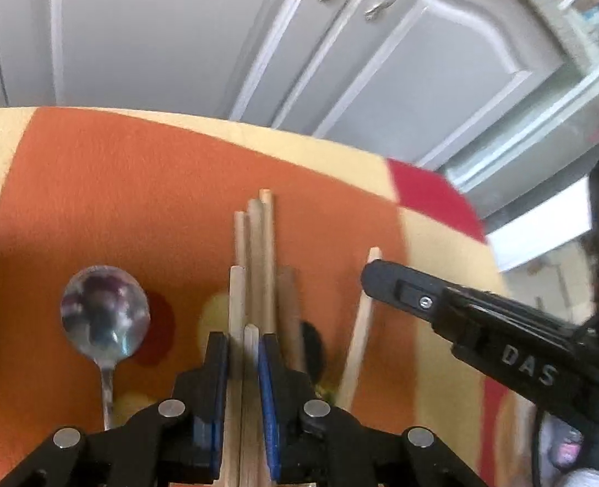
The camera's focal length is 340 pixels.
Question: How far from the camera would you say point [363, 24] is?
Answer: 39.2 centimetres.

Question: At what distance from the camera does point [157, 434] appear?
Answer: 6.2 centimetres.

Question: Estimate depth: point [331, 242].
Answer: 21.1 centimetres.

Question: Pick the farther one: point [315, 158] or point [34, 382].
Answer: Point [315, 158].

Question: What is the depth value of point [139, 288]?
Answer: 13.3 centimetres.

